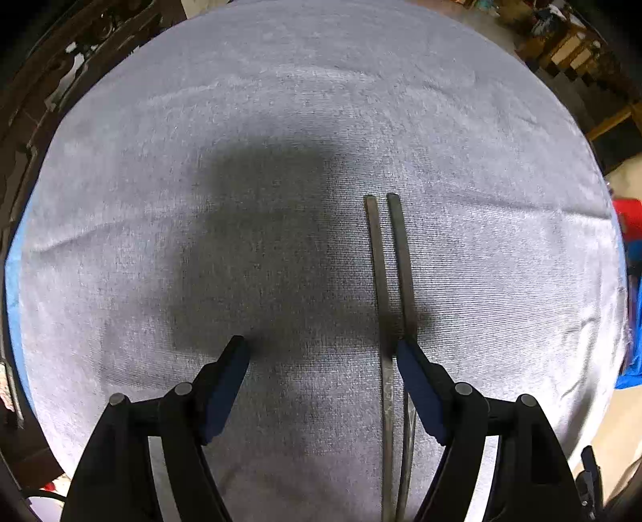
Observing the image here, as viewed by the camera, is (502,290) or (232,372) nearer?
(232,372)

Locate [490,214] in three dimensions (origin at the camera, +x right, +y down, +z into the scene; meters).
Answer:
(0.114, -0.041, 0.132)

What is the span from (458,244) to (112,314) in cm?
21.6

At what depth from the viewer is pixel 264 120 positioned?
129 millimetres

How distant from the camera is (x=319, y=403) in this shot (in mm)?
115

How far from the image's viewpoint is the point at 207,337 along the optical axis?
0.379ft

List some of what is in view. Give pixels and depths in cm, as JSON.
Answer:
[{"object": "bench", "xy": [280, 100], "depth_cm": 13.2}]

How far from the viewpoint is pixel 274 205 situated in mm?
124

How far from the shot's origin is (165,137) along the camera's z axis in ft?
0.41

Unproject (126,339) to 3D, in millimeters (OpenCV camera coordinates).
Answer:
(-117, 38, 111)

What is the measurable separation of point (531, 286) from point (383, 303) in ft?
0.40

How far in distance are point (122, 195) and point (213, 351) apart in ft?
0.40

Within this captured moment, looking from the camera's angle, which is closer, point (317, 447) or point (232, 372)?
point (232, 372)

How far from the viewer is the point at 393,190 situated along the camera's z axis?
0.13 m

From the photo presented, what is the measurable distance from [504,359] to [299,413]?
135 mm

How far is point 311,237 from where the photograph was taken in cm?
12.3

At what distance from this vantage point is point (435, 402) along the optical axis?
6.9cm
